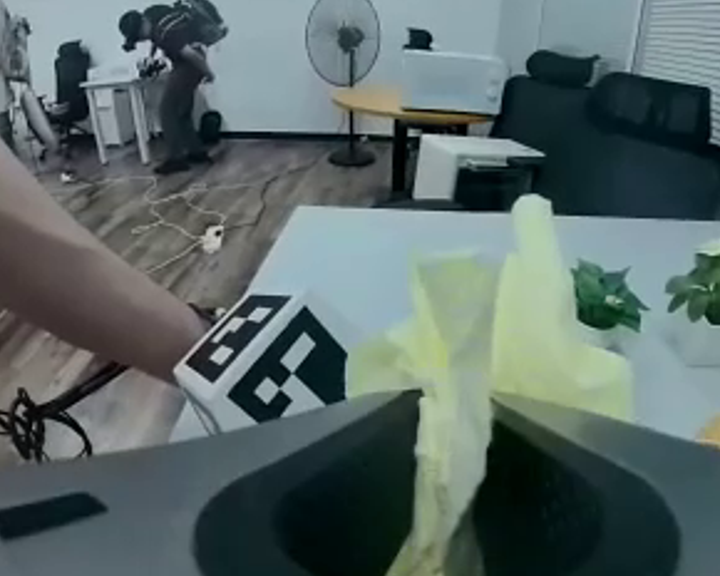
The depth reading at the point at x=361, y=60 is 2.821 meters.
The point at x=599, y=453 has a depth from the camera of 0.064 meters.
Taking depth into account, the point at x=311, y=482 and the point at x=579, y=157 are 1.105 meters apart.
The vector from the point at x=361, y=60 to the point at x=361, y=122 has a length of 0.603 meters.
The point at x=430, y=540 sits 0.102 meters from the camera.
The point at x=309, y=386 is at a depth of 0.175 meters.
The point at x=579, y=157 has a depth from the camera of 0.891 meters.
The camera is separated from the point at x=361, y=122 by 3.287 meters.
